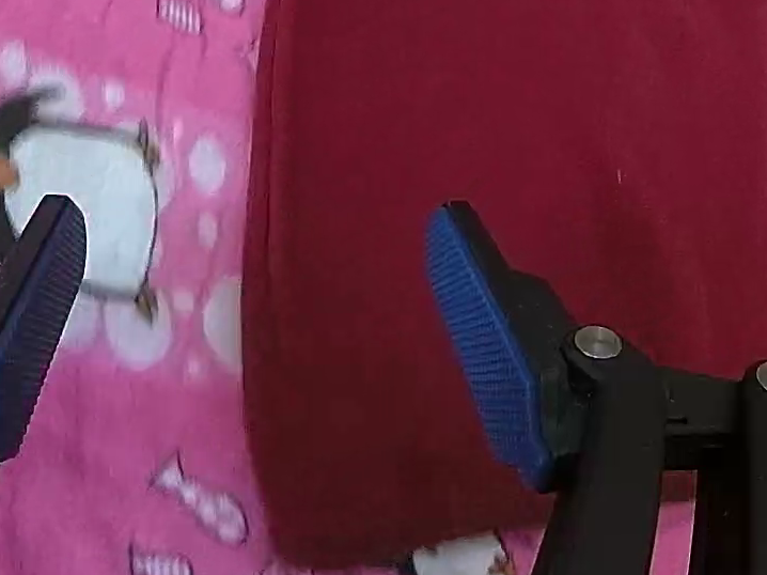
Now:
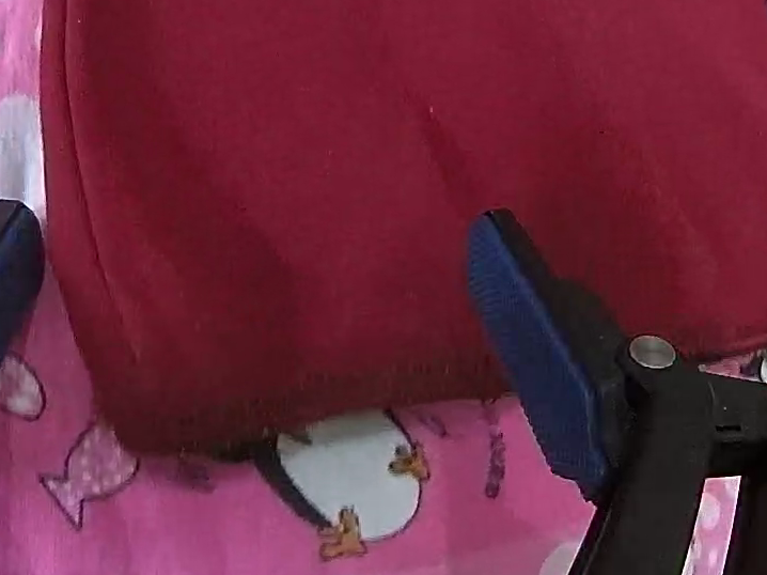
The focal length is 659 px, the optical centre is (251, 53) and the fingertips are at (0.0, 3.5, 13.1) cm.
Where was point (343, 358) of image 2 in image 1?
[458, 485]
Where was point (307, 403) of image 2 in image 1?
[429, 522]
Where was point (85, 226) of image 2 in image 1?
[278, 385]
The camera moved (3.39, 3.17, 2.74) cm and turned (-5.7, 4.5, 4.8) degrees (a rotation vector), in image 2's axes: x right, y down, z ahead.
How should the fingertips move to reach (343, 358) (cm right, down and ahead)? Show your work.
Same point in image 1: (458, 485)
Lens distortion: too large to triangulate
Depth by eye ≈ 11.7 cm
Right of the camera ≈ 1.8 cm
Down from the camera ≈ 5.9 cm
From the fingertips = (right, down, depth) - fingertips = (1.8, 5.9, 11.7) - (0.0, 3.5, 13.1) = (1.8, 2.4, -1.4) cm
Would the fingertips close on that exact spot? no
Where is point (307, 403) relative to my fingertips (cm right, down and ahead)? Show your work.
Same point in image 1: (429, 522)
Lens distortion: too large to triangulate
Depth by eye ≈ 11.1 cm
Right of the camera ≈ 1.0 cm
Down from the camera ≈ 6.6 cm
From the fingertips = (right, down, depth) - fingertips = (1.0, 6.6, 11.1) - (0.0, 3.5, 13.1) = (1.0, 3.1, -2.0) cm
Would the fingertips close on that exact spot? no
